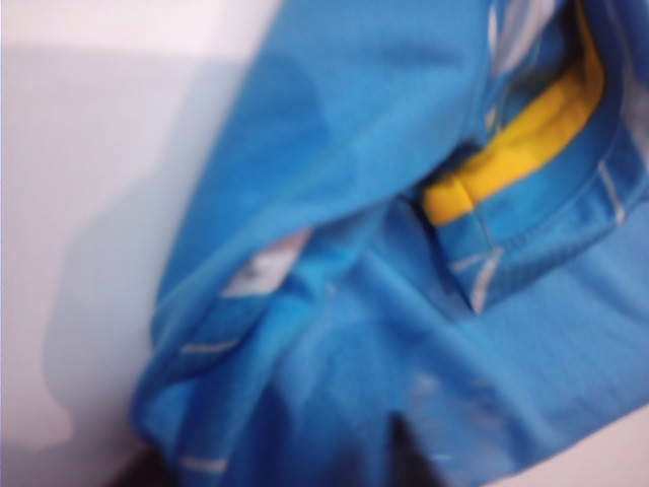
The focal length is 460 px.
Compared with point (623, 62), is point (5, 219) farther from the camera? no
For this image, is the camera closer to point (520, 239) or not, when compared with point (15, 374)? no
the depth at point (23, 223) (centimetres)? 9.6 cm or so.
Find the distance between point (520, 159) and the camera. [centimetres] 11.7 cm from the camera.
